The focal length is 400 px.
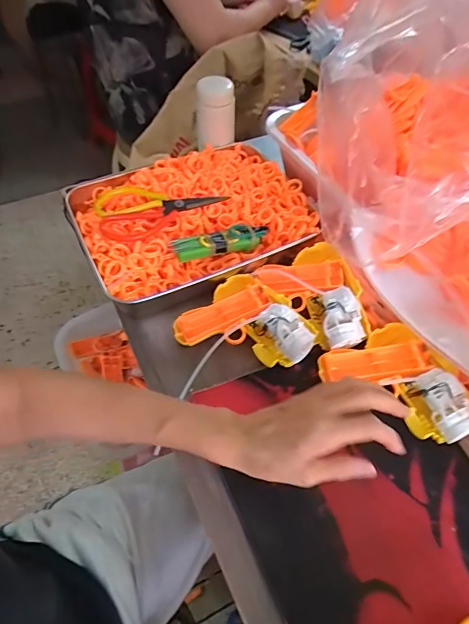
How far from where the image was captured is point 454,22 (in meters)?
0.428

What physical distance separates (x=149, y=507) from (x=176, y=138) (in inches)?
31.28

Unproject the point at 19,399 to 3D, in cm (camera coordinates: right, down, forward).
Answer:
(-17.5, 7.1, 32.0)

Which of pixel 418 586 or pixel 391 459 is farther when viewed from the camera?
pixel 391 459

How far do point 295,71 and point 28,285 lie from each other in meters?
1.126

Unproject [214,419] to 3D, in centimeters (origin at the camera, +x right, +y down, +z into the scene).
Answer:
(-1.8, 9.6, 35.3)

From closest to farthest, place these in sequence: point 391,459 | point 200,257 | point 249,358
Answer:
point 391,459
point 249,358
point 200,257

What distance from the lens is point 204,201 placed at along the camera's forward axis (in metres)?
0.539

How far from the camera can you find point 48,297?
139.0cm

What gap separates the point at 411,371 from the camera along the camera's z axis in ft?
1.372

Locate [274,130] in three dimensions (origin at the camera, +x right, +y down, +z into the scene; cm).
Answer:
(6.0, -27.4, 59.6)

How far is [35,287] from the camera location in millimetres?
1417

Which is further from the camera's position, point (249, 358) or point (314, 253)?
point (314, 253)

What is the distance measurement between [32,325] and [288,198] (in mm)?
1128

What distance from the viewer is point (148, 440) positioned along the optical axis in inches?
13.73

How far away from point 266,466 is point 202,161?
425mm

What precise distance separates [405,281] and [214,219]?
260 mm

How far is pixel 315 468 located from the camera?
32.8 cm

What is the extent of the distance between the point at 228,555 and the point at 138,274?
0.317 m

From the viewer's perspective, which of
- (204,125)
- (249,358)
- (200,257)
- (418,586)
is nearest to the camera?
(418,586)

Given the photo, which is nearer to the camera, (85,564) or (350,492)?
(350,492)

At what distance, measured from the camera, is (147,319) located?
1.609 ft

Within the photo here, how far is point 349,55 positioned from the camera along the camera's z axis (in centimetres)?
35.5
